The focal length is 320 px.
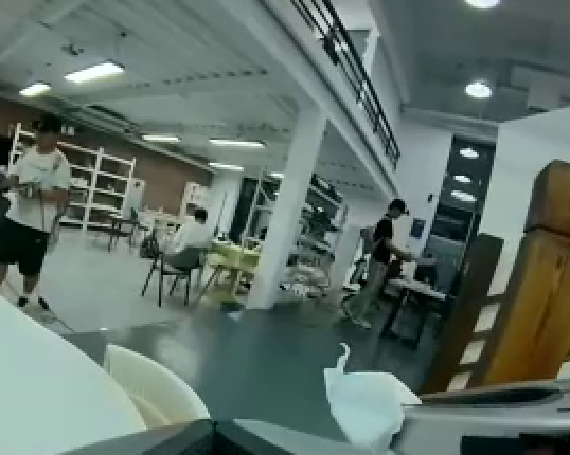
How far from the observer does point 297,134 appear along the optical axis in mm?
3607

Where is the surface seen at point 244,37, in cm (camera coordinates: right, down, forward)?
(-26.4, -154.3, 242.7)

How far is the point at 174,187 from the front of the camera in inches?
197.09

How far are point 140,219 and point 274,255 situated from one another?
242.9 centimetres

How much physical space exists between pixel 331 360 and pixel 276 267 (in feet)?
4.054

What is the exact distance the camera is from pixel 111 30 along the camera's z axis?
2750 millimetres

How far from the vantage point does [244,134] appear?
497.0 cm

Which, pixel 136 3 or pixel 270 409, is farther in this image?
pixel 136 3

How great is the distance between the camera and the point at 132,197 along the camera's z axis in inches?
184.23

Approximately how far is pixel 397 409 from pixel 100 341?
82.36 inches

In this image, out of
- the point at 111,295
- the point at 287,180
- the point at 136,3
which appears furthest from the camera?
the point at 287,180

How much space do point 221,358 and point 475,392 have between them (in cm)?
213.7

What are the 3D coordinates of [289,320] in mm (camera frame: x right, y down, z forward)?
(69, 1038, 3524)

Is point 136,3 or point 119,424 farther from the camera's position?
point 136,3

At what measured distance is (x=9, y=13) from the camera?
221.3 centimetres

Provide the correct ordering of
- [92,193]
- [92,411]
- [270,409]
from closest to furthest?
[92,411], [270,409], [92,193]

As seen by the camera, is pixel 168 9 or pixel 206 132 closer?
pixel 168 9

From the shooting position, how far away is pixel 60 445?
182 mm

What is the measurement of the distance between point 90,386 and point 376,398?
0.973 ft

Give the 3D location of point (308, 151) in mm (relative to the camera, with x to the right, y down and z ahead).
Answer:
(264, -832, 3560)

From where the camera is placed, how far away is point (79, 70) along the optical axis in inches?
118.95

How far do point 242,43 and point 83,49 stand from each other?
2127 millimetres

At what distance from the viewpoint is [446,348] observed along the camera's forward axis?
1869 millimetres
